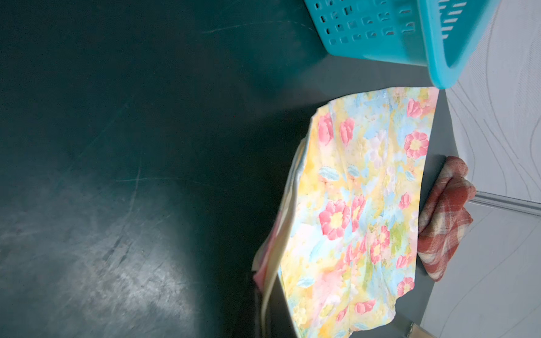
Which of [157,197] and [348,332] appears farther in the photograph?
[348,332]

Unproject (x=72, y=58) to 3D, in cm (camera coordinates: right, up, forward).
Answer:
(-10.5, 5.5, 10.4)

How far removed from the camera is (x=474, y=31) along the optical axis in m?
0.157

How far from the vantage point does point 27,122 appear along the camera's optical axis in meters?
0.098

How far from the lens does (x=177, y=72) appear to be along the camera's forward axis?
0.135m

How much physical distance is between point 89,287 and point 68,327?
0.078 ft

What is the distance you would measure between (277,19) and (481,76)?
1.524 feet

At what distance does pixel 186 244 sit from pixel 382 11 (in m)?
0.212

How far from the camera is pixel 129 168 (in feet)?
0.415

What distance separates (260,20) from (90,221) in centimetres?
18.0

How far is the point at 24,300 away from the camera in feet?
0.349

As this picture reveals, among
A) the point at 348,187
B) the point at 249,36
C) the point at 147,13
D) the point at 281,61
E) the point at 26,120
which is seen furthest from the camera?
the point at 348,187

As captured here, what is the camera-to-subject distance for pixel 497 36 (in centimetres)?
34.7

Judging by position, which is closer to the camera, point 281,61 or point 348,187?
point 281,61

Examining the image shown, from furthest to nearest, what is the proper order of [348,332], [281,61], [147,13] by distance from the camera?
[348,332], [281,61], [147,13]

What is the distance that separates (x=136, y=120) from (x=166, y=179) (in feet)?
0.130

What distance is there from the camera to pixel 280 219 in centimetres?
10.4

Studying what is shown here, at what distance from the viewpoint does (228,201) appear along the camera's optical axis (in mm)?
172

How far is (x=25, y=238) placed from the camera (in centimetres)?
10.3

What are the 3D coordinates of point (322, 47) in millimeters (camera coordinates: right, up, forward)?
(51, 114, 208)

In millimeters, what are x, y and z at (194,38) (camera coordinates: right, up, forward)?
(-52, 83, 138)

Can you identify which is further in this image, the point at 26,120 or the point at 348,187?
the point at 348,187

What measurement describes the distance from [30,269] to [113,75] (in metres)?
0.110
